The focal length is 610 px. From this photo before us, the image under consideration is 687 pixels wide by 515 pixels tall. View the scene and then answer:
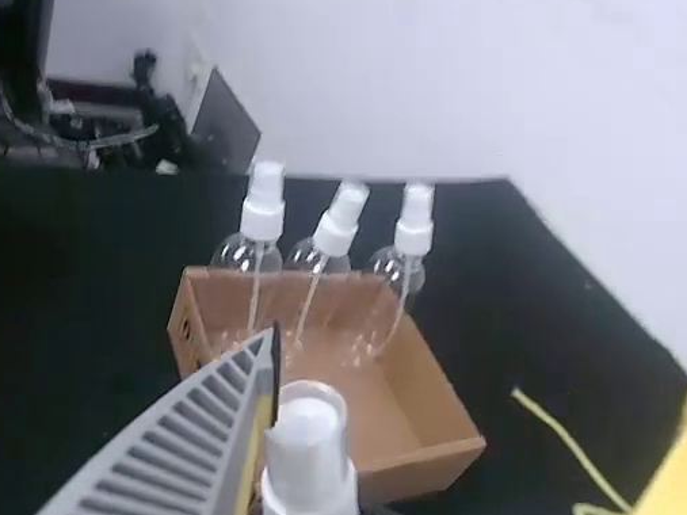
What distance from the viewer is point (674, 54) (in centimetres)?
67.5

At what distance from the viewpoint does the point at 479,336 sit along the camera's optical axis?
56.6 cm

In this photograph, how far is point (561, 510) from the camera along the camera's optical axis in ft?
1.44

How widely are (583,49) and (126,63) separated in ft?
4.38

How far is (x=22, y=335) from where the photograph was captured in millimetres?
389

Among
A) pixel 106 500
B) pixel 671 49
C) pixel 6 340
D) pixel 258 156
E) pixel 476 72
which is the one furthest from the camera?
pixel 258 156

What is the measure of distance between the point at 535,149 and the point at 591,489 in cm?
49.2

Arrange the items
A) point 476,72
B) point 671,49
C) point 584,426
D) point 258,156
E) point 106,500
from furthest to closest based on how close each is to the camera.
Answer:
point 258,156, point 476,72, point 671,49, point 584,426, point 106,500

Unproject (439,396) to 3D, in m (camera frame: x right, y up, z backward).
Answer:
(0.067, -0.097, -0.430)

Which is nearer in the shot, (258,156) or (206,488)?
(206,488)

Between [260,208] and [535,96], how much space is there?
21.42 inches

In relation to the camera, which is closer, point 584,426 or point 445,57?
point 584,426

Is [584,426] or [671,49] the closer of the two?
[584,426]

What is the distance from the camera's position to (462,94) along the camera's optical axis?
3.035 feet

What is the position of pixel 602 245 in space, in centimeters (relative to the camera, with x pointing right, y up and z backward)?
(32.4, 1.4, -76.5)

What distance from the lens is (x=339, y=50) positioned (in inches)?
45.49

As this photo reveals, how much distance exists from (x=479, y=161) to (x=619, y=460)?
51.1 cm

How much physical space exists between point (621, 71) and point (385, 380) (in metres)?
0.50

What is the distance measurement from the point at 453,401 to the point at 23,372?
0.27m

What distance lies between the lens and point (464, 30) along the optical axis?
2.972ft

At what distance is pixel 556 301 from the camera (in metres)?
0.67

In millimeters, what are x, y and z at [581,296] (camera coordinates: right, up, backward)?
(271, -44, -695)

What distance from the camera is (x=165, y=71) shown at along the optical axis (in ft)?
5.71
